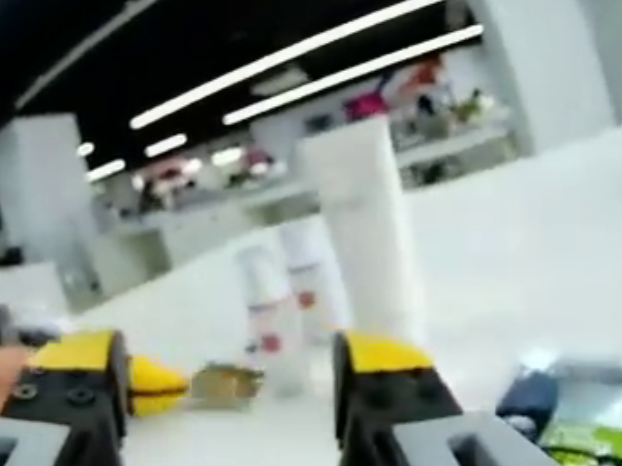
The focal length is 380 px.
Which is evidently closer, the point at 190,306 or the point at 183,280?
the point at 190,306

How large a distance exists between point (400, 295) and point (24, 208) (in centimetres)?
447.2

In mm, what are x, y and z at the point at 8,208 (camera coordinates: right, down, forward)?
(-3473, -149, 3459)

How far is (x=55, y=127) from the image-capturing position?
12.080 ft

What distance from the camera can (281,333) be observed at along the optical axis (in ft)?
0.928

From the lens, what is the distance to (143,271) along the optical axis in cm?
353.2

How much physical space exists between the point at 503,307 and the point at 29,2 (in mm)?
3534

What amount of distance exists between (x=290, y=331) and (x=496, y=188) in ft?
2.218

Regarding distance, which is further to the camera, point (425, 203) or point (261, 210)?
point (261, 210)

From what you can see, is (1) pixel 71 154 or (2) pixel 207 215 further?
(1) pixel 71 154

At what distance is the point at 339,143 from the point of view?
0.233 meters

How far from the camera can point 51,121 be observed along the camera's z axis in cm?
365.3

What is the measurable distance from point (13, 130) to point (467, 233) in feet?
15.141

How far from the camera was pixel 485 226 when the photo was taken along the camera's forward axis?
583 mm

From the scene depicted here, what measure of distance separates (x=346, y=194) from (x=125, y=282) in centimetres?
375.5

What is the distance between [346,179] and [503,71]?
2976mm

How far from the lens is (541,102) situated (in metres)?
2.292

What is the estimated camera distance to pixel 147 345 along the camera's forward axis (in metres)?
0.491

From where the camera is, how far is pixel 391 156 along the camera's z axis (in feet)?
0.767

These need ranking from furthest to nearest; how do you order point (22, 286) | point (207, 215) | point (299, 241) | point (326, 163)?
1. point (207, 215)
2. point (22, 286)
3. point (299, 241)
4. point (326, 163)

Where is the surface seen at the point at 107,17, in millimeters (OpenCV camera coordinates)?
(-1747, -1889, 2644)

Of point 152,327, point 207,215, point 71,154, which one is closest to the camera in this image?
point 152,327

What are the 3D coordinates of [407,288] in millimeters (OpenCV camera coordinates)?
(64, 37, 246)
